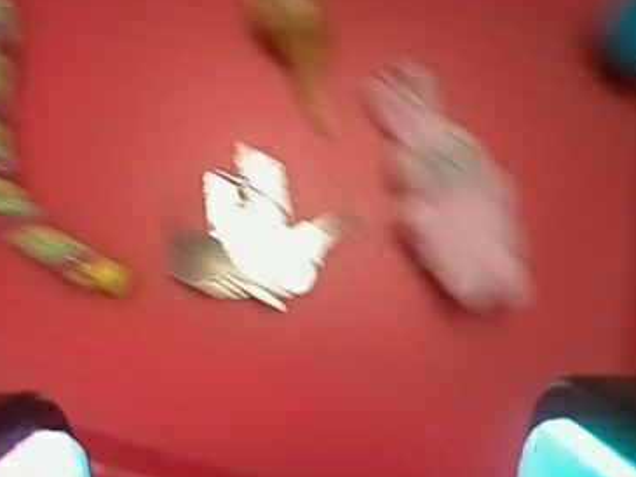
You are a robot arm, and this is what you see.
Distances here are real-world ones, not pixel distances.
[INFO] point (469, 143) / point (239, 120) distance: 4.4 in
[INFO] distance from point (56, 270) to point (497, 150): 8.7 in
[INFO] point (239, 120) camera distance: 11.1 in
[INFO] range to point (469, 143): 10.9 in
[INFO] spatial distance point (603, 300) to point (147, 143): 9.1 in
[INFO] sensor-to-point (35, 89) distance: 11.0 in
